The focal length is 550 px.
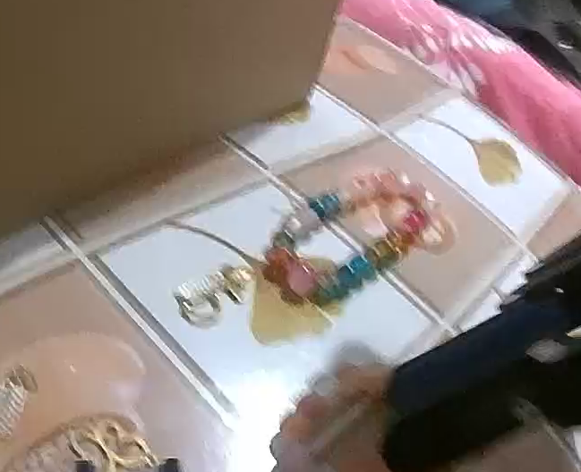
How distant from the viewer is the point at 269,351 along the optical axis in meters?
0.174

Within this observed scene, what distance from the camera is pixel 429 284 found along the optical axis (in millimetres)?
227

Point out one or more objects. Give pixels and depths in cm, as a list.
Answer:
- small silver earring (8, 400): 13.1 cm

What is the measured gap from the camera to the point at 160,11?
6.81 inches

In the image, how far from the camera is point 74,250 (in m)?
0.180

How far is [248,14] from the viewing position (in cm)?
21.6

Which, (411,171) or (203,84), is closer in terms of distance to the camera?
(203,84)

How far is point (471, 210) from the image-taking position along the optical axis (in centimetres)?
28.5

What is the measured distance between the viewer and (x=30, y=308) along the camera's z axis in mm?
156

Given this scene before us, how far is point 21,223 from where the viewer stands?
176 millimetres

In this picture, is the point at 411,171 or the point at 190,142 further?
the point at 411,171

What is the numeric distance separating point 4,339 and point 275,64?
17.9cm

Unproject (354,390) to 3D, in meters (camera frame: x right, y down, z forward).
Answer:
(0.022, 0.048, 0.172)

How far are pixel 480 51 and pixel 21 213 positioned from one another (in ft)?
1.370

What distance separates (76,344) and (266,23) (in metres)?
0.160

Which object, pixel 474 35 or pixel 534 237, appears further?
pixel 474 35

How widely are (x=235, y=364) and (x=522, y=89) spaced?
1.256 feet

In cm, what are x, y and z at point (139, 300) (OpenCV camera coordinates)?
(-4.9, 2.1, 17.2)
